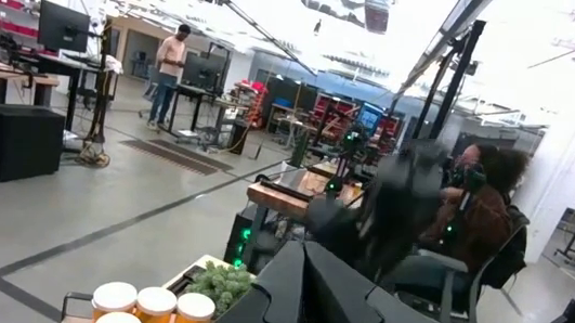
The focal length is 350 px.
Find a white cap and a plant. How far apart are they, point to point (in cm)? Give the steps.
White cap: pixel (195, 304), depth ≈ 41.7 cm
Plant: pixel (222, 282), depth ≈ 63.7 cm
Offset across the image ≈ 2.7 cm
Depth offset = 63.7 − 41.7 = 22.0 cm
Distance = √(offset across the image² + depth offset²) = √(2.7² + 22.0²) = 22.2 cm
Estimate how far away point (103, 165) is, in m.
3.90
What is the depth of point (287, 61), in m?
5.30
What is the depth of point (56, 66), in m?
3.55
